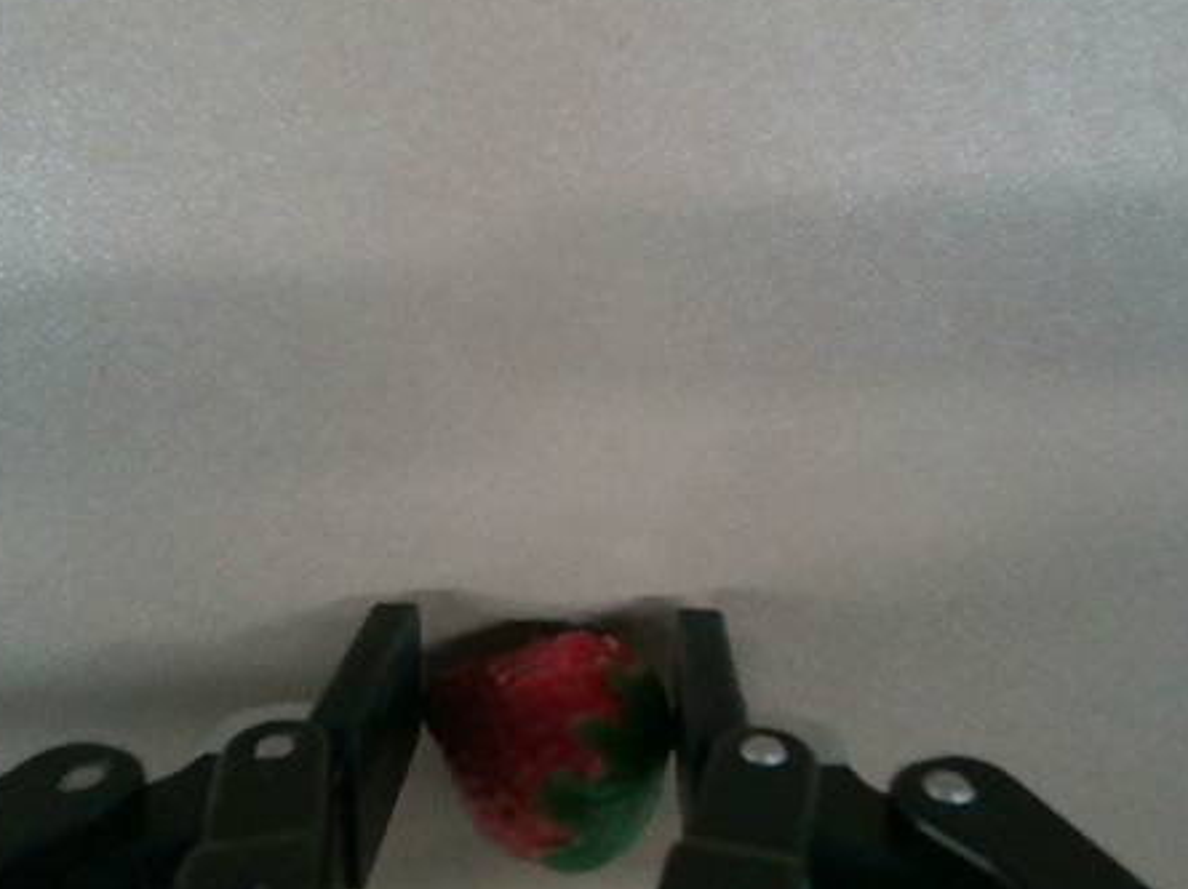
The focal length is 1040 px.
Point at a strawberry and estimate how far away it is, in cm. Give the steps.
Position in the image: (551, 727)
Edges: (519, 643), (608, 858)
Size in pixels = sqrt((608 - 519)^2 + (858 - 643)^2) = 233 px
Real size: about 3.1 cm
Depth = focal length * real size / size in pixels = 1040 * 3.1 / 233 = 13.8 cm
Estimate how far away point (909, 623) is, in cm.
16.1
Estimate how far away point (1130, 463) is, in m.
0.162
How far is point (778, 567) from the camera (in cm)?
15.9
